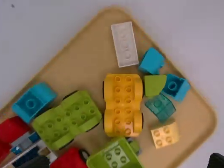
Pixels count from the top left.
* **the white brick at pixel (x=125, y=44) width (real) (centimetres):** 3.3
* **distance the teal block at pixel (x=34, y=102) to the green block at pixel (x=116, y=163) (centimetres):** 15.4
